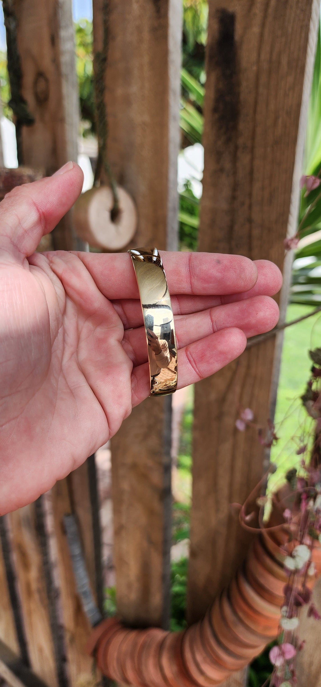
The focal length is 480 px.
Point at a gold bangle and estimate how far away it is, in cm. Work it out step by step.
Position in the image: (156, 319)
Endpoints: (146, 248), (167, 392)
Size in the image = √((167 - 146)² + (392 - 248)²) = 146 px
Actual size ≈ 7.0 cm
Depth = focal length · actual size / size in the image = 480 · 7.0 / 146 = 23.0 cm
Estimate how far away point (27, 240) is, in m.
0.23
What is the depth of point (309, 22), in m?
0.22
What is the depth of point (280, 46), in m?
0.23
